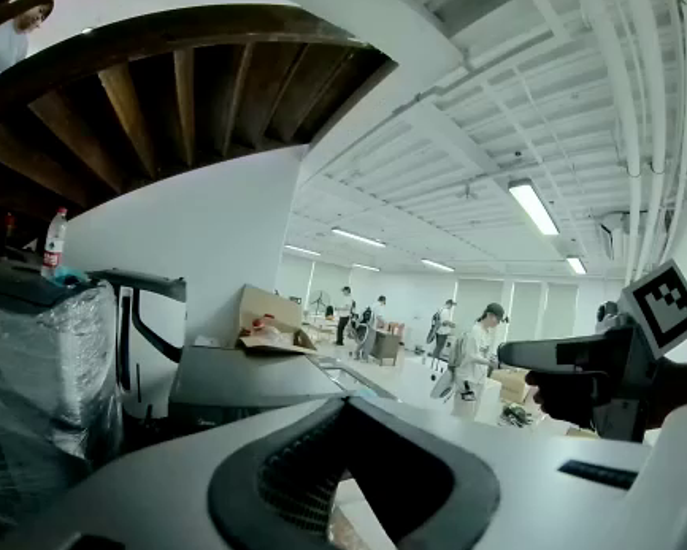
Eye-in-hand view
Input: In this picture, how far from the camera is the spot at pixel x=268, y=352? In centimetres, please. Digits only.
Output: 111.9
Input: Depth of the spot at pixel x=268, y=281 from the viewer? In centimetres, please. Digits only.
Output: 203.4
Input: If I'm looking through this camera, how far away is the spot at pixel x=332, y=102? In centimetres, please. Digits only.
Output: 154.4
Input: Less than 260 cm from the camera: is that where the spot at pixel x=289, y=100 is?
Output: yes
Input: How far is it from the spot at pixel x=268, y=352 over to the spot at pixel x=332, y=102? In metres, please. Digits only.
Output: 1.723
